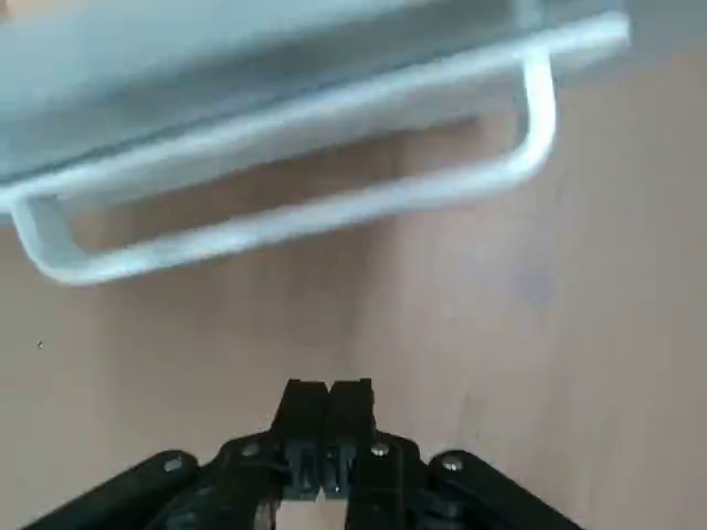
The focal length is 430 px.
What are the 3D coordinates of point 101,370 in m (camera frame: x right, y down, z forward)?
(-0.266, 0.105, 0.440)

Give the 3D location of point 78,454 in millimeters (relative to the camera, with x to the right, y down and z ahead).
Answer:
(-302, 201, 461)

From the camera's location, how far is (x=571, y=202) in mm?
357

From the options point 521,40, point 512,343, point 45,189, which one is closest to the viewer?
point 521,40

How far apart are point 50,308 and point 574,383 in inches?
20.41

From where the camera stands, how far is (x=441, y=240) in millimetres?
375

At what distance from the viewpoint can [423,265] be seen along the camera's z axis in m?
0.38

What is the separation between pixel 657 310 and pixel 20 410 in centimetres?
64.2

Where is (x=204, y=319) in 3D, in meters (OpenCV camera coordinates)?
(-0.148, 0.049, 0.416)

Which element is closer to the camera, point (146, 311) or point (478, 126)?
point (478, 126)

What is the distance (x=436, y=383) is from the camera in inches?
15.64

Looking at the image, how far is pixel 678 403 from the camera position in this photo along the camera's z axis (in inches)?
14.65

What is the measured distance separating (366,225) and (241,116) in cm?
26.6

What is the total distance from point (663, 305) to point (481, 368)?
162mm

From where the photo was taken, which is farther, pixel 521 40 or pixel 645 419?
pixel 645 419

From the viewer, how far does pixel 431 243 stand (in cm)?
37.7

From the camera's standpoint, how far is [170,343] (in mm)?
425

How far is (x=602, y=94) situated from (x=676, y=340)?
0.22m

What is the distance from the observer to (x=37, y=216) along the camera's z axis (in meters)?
0.13

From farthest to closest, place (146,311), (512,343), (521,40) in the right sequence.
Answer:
(146,311) → (512,343) → (521,40)

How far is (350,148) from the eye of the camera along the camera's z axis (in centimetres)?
37.2

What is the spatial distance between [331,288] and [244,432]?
176mm
